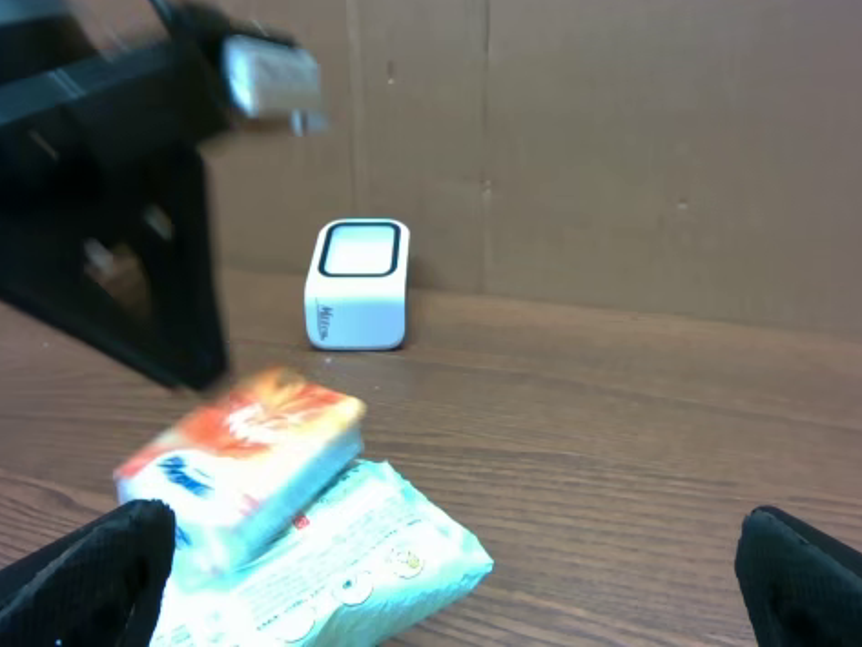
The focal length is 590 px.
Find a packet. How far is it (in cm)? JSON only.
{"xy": [241, 463], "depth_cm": 19.6}
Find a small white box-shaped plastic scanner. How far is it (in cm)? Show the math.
Pixel: (356, 283)
Opposite edges: (307, 284), (405, 284)
Size in the image = 405 − 307 = 98 px
True size ≈ 8.7 cm
Distance from the camera = focal length × true size / size in the image = 590 × 8.7 / 98 = 52.4 cm
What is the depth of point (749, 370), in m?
0.51
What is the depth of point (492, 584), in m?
0.31
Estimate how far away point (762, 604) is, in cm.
8.8
